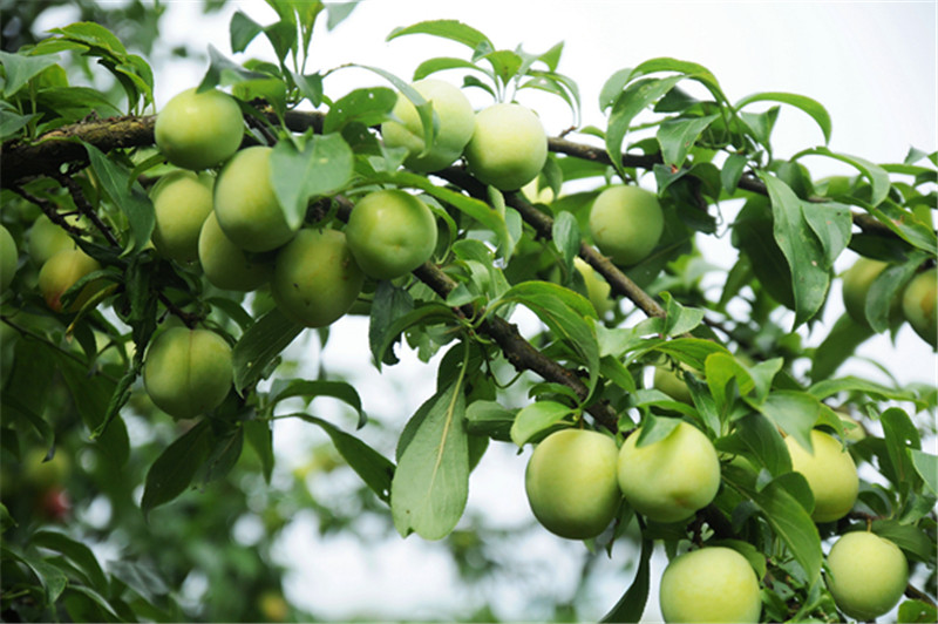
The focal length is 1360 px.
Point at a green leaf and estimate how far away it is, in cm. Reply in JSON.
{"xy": [434, 468], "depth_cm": 56.6}
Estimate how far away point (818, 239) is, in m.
0.621
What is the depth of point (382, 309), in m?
0.567
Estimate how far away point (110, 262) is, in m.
0.620
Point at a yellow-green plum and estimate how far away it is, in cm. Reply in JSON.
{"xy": [573, 483], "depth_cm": 54.6}
